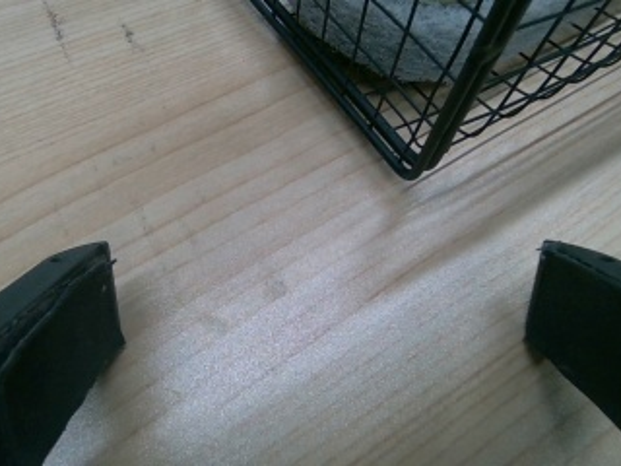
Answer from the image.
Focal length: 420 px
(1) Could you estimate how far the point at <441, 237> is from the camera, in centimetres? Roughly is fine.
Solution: 11
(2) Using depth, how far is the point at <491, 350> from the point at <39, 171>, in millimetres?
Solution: 128
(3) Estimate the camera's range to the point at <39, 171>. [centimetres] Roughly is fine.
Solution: 11
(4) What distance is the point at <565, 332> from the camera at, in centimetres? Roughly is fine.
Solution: 8
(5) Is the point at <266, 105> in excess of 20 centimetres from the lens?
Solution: No
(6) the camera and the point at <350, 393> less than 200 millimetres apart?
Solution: Yes
